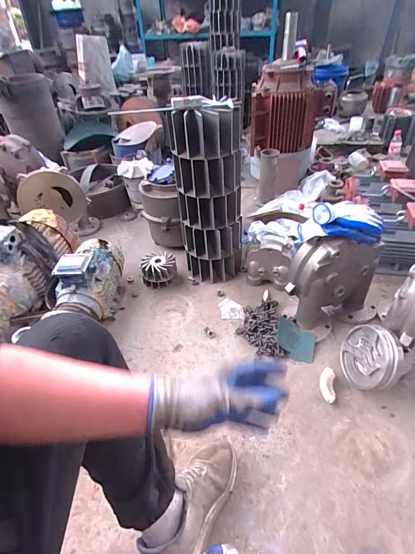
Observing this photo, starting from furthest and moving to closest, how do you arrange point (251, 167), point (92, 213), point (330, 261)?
point (251, 167)
point (92, 213)
point (330, 261)

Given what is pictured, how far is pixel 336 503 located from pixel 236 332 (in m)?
0.52

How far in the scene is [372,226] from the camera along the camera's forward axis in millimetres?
897

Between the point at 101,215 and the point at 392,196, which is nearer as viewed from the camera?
the point at 392,196

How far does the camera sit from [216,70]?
2.21 m

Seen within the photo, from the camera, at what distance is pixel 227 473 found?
0.73 metres

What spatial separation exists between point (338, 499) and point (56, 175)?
1478mm

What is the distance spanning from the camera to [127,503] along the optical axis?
22.60 inches

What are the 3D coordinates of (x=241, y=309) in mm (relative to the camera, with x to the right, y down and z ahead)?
(122, 117, 1174)

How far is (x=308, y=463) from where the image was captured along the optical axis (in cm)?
80.1

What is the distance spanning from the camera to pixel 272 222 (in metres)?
1.32

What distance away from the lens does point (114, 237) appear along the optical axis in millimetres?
1578

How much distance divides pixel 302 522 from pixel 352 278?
2.156 ft

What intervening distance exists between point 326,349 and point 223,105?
817 millimetres

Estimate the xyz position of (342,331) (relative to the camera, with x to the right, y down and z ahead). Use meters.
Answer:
(0.459, 0.183, 1.092)

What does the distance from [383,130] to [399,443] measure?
2.10m

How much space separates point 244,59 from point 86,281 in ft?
6.63

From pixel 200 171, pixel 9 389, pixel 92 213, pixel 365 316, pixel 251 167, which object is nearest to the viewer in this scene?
pixel 9 389

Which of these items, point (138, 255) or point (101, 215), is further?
point (101, 215)

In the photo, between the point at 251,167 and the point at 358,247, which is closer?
the point at 358,247

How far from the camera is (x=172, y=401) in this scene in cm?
39.5

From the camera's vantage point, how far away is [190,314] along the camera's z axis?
3.861 feet

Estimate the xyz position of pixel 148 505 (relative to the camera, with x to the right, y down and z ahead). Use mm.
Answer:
(-106, 412, 581)
